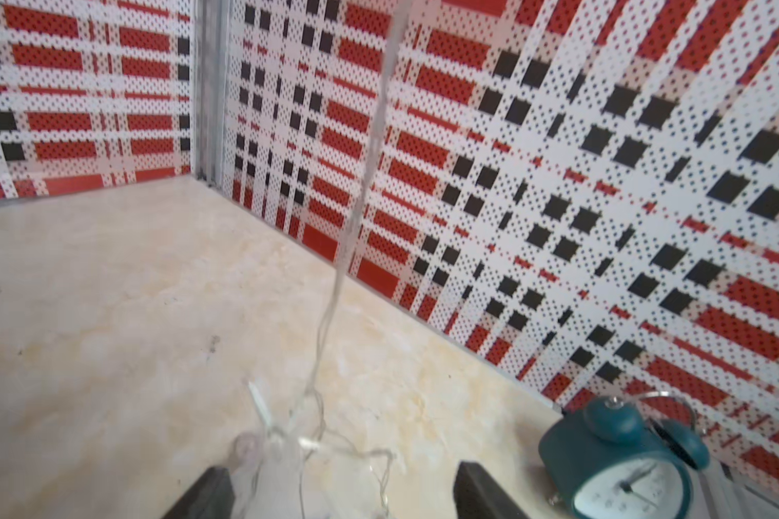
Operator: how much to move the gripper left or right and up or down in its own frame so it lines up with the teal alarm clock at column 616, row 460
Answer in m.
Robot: 0.195 m to the right, then 0.127 m down
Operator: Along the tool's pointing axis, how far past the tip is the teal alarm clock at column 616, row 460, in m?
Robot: About 0.105 m
